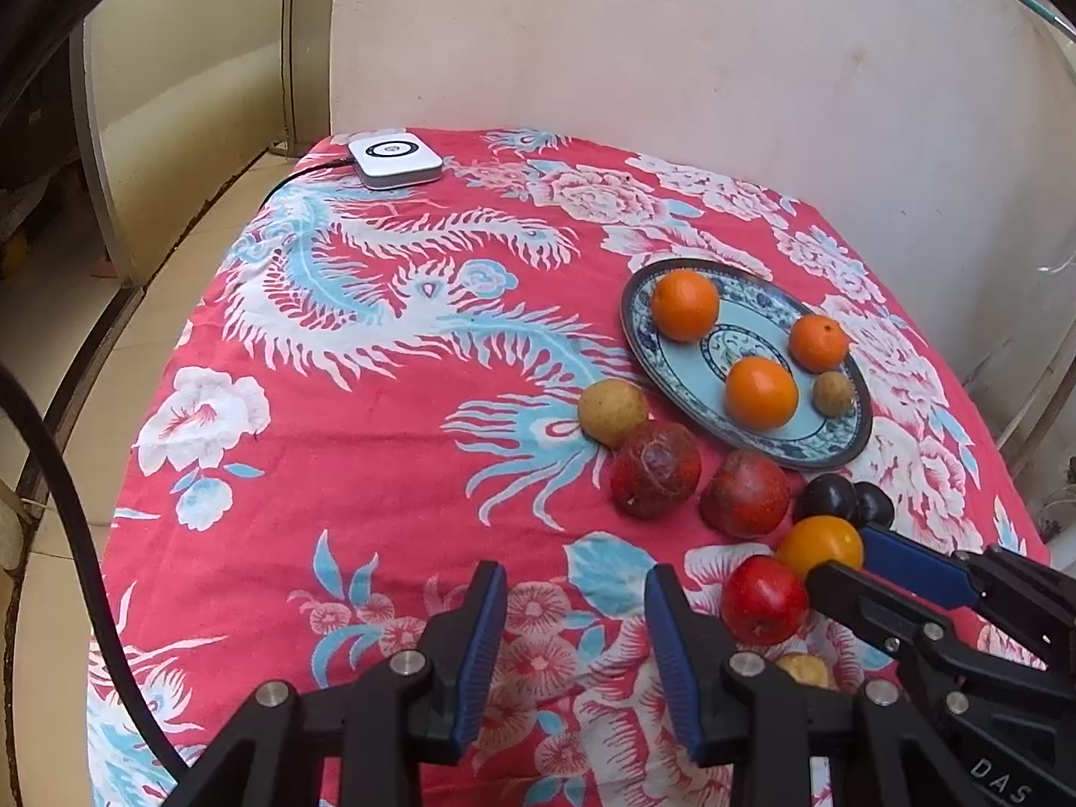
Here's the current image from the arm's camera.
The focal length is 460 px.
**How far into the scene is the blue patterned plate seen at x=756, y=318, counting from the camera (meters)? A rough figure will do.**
Approximately 0.25 meters.

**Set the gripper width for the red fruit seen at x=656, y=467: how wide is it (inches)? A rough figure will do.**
Approximately 1 inch.

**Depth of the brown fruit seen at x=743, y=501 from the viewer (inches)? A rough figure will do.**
Approximately 6 inches.

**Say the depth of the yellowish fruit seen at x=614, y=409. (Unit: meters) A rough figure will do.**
Approximately 0.16 meters.

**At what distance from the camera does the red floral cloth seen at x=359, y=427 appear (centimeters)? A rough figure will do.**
Approximately 16 centimeters.

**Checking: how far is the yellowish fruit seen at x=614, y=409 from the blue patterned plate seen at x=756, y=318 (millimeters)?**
Approximately 148 millimeters.

